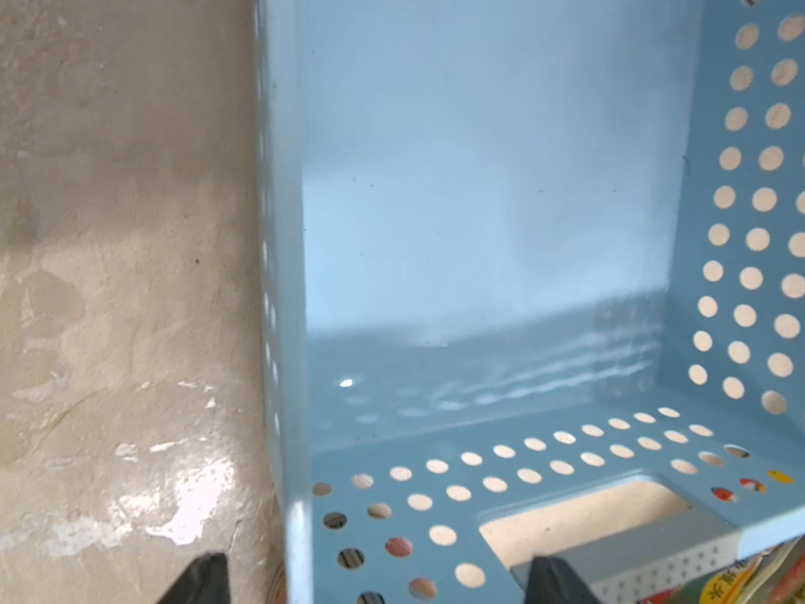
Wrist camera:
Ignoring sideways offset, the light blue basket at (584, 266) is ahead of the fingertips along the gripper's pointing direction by 0.142 m.
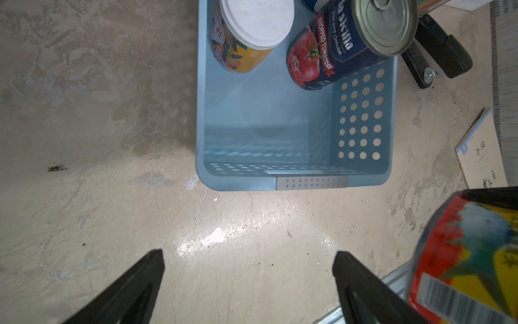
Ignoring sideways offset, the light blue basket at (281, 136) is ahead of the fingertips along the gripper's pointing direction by 0.167 m.
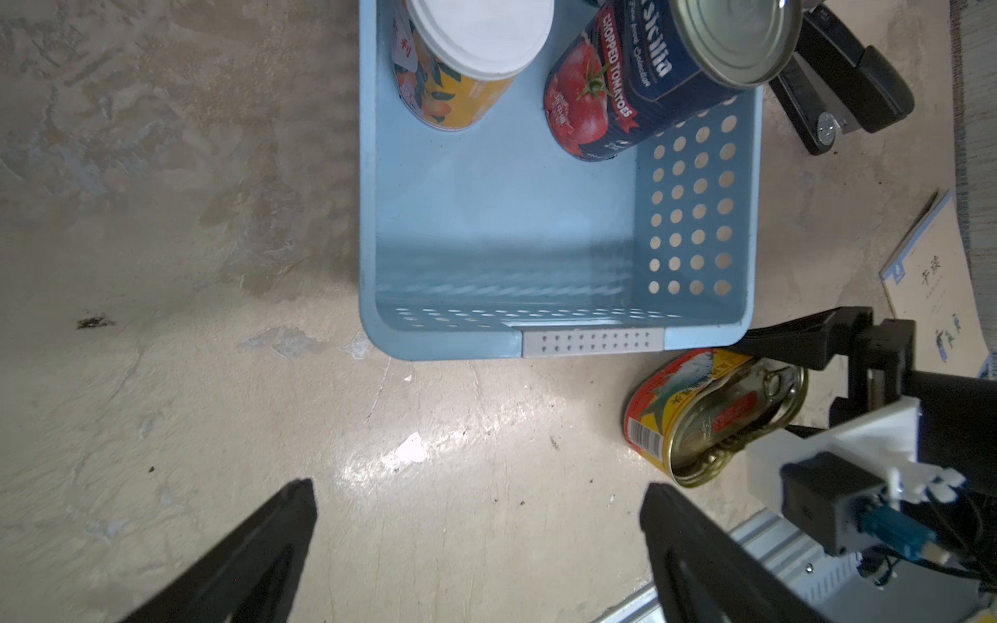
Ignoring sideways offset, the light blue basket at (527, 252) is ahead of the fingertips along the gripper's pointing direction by 0.164 m.
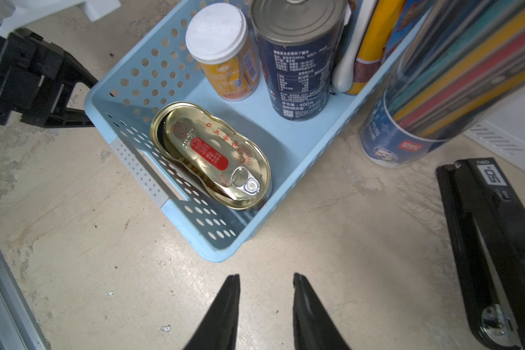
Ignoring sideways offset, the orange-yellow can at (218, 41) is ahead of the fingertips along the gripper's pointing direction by 0.182 m.
